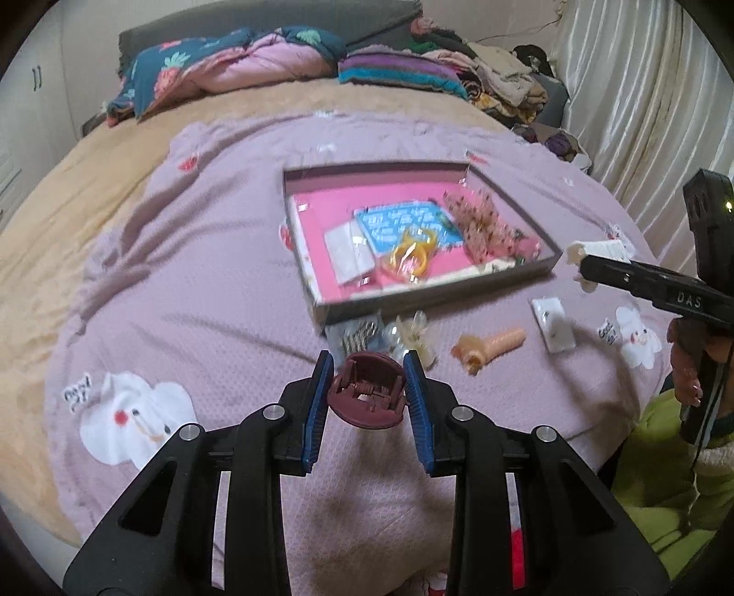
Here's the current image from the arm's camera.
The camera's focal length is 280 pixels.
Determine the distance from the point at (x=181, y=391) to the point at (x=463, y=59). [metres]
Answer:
Around 1.959 metres.
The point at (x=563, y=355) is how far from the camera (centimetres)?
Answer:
Around 24.0 centimetres.
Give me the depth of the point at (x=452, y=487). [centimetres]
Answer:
Around 16.1 centimetres.
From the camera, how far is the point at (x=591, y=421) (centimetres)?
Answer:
Around 19.2 centimetres.
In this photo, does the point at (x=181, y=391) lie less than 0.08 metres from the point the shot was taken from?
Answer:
No.
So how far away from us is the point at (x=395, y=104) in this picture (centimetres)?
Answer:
Around 76.7 centimetres.
